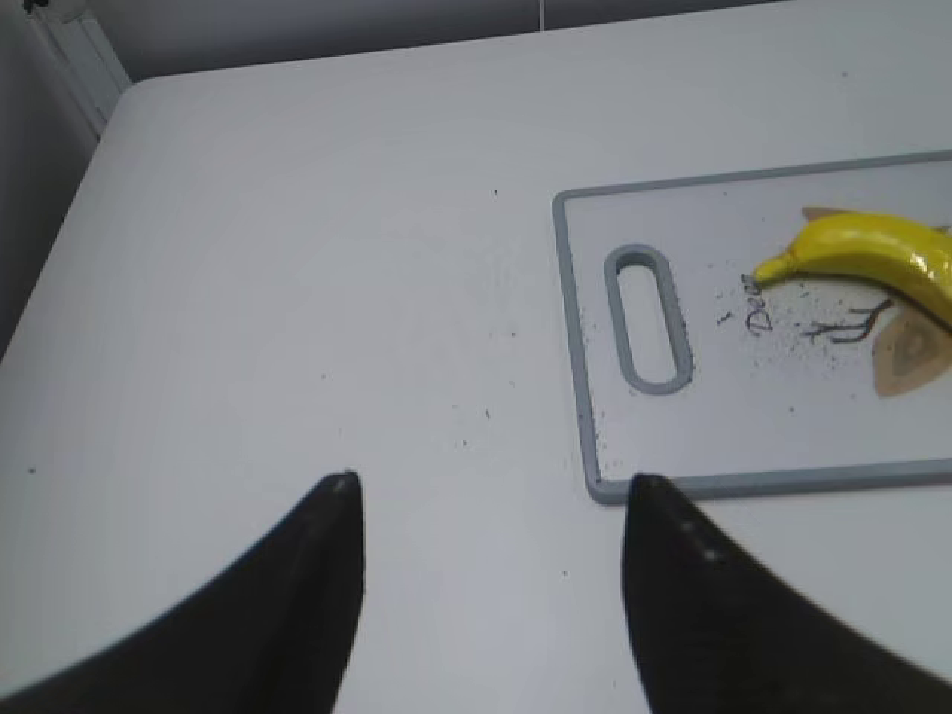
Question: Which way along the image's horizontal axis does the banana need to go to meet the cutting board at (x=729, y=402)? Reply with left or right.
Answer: left

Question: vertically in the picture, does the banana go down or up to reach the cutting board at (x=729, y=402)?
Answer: down

